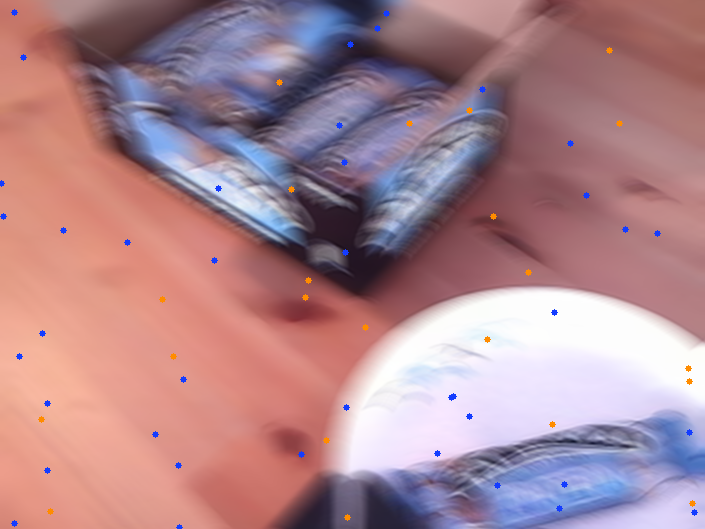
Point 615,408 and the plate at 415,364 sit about 10.2cm from each other.
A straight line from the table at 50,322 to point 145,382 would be 7.8cm long.
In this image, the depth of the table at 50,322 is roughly 48.7cm.
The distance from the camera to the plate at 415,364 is 42.3cm.
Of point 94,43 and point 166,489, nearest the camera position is point 166,489.
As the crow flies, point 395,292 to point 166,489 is 17.0cm.
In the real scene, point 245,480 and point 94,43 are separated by 30.0cm, point to point.
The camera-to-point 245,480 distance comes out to 41.3cm.
